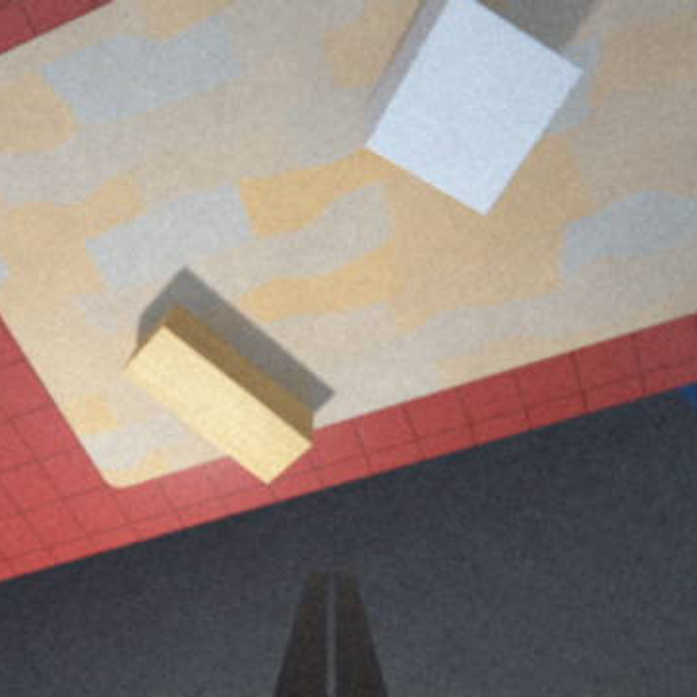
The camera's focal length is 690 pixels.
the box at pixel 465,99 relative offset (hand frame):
Right: 6 cm; up: 4 cm; forward: 29 cm
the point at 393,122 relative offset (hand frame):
Right: 3 cm; up: 3 cm; forward: 29 cm
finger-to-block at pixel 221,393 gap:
38 cm
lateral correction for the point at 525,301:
Right
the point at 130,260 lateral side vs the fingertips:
Left
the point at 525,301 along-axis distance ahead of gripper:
38 cm
